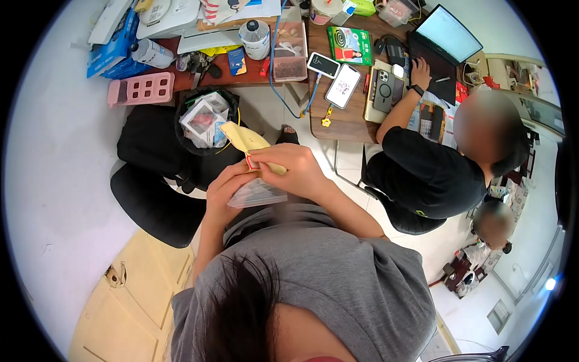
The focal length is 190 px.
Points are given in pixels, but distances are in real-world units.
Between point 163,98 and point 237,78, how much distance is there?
0.311 m

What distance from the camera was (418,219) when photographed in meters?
0.795

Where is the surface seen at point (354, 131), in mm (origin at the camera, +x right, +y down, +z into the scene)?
(246, -199, 618)

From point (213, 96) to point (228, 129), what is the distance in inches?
11.74

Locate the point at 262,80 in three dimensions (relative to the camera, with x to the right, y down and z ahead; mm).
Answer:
(-85, -376, 574)

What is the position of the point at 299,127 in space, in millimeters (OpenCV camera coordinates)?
(109, -490, 1476)

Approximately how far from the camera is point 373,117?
592 mm

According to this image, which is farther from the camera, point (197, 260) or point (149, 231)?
point (149, 231)

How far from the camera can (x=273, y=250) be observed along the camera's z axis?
233 mm

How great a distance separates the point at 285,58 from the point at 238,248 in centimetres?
61.7

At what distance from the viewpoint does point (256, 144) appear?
1.161 ft

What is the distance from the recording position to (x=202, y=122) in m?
0.580

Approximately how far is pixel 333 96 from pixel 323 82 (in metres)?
0.057

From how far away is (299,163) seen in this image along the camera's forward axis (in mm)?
247

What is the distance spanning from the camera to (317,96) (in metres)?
0.557

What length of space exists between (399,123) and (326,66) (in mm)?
330

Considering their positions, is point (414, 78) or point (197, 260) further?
point (414, 78)

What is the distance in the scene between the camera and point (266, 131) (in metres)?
1.282

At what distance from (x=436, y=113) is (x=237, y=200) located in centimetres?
90.9

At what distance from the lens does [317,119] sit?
1.939 ft
